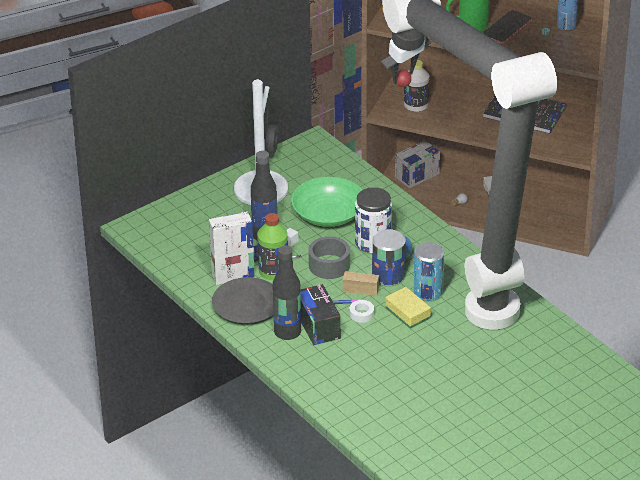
Please report the distance between the lens and the sponge near column 408, row 307.
=> 4.95 m
Give me the direct distance from the point at column 196, row 391 to the sponge near column 408, row 307.
=> 1.05 m
Along the viewing direction, how far away is the block near column 360, row 283?
=> 5.02 m
depth of the can near column 388, row 256
=> 5.00 m
So is the point at column 353, row 477 further from the camera than 8 m, would you say?
=> No
Estimate how far from the lens the point at column 226, row 104 is.
=> 5.35 m
